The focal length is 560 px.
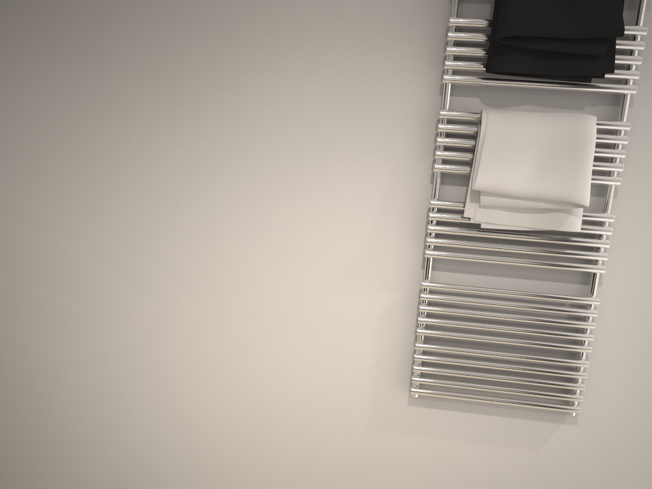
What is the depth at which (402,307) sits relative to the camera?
1619 mm

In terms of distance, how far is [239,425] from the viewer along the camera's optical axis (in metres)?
1.76

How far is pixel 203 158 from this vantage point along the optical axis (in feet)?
5.25

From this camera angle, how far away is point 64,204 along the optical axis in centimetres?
168

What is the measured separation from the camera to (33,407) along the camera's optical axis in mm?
1837

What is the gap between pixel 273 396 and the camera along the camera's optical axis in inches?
67.9

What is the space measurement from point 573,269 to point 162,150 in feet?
3.86

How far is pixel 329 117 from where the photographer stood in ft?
5.03

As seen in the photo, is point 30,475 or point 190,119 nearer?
point 190,119

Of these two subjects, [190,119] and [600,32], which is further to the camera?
[190,119]

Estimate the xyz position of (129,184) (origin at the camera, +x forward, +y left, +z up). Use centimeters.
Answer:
(164, 57, 12)

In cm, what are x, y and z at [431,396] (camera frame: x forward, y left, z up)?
(166, -31, -50)

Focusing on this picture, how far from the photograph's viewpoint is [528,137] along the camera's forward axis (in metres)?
1.40

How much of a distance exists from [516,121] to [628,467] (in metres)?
1.06

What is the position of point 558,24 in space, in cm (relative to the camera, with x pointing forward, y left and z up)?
(129, -53, 46)

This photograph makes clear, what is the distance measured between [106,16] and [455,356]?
137 cm

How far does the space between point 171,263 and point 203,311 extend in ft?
0.56

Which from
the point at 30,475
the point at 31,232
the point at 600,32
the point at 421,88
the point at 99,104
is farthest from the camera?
the point at 30,475

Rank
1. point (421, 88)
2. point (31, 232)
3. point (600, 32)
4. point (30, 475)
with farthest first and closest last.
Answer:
1. point (30, 475)
2. point (31, 232)
3. point (421, 88)
4. point (600, 32)

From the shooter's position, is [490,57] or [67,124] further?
[67,124]

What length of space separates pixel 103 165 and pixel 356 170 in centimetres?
74

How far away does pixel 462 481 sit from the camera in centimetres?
171

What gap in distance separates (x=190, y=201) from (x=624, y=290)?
4.04 feet
